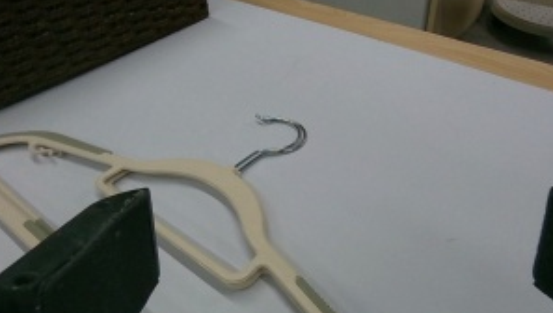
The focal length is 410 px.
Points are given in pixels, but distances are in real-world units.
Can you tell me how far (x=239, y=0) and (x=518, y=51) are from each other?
1463 mm

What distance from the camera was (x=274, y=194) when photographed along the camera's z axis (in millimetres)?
298

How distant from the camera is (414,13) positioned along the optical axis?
1.484m

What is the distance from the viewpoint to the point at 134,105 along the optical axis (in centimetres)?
40.7

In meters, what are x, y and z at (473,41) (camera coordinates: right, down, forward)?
(0.859, -0.498, 1.716)

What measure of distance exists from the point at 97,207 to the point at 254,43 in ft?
1.416

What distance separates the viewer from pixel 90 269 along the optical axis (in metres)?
0.068

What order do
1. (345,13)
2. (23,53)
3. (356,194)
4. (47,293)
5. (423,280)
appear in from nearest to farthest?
(47,293)
(423,280)
(356,194)
(23,53)
(345,13)

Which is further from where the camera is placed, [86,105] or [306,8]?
[306,8]

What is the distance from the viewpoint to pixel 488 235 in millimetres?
251

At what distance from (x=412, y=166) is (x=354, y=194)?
5.4 centimetres

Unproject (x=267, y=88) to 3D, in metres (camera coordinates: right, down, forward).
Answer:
(-0.008, -0.068, 0.412)

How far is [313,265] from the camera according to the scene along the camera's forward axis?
9.77 inches

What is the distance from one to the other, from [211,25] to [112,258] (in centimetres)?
50.6

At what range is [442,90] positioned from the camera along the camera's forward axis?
1.252 feet

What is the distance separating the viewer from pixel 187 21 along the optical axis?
535 mm

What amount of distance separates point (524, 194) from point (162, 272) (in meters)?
0.252

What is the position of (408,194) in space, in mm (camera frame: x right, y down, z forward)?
(96, 28, 285)

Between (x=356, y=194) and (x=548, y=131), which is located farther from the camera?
(x=548, y=131)

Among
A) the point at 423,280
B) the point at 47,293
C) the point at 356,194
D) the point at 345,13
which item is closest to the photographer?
the point at 47,293

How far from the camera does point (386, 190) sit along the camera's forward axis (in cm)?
29.0

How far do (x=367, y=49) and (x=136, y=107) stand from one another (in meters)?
0.254
